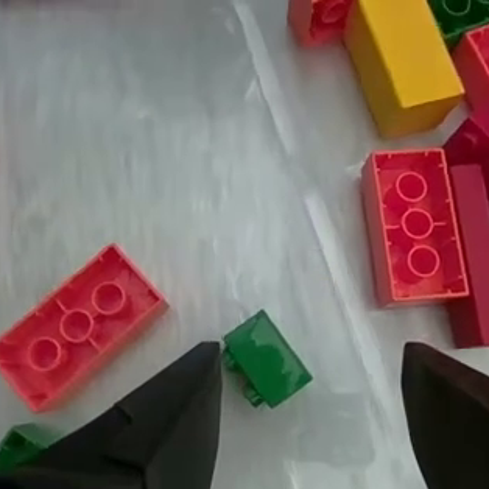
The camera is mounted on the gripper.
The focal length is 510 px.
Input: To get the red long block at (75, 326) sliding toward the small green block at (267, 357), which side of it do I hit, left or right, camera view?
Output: left
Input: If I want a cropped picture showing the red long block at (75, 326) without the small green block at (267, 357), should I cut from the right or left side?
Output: right
